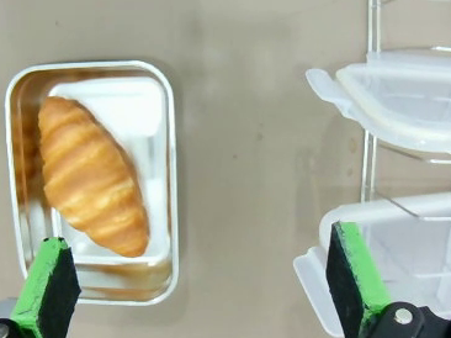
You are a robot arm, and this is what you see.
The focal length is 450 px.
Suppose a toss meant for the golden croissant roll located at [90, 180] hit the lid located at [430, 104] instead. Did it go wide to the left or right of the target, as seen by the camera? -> Right
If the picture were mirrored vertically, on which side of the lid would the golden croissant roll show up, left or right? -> Left
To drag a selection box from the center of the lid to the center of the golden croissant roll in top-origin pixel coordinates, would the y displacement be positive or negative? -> Positive
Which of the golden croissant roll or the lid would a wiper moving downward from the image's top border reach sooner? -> The lid
